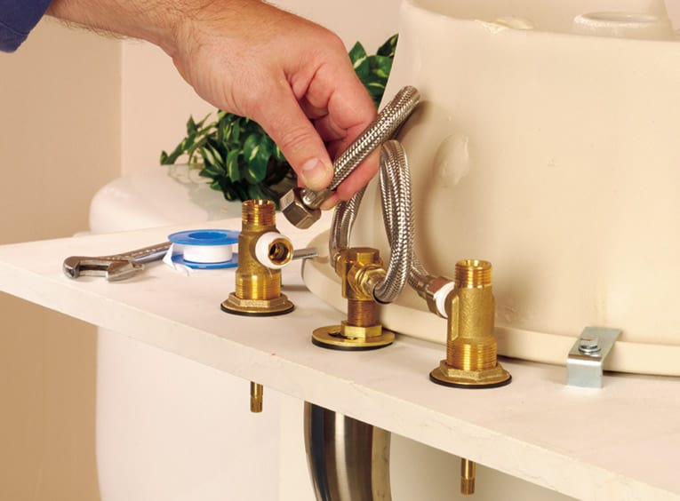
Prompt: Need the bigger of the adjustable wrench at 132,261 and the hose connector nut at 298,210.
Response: The adjustable wrench.

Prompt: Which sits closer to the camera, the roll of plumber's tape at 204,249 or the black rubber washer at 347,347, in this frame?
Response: The black rubber washer.

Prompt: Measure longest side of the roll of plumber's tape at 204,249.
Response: About 0.05 metres.

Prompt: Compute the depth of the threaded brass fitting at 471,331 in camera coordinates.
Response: About 1.04 metres.

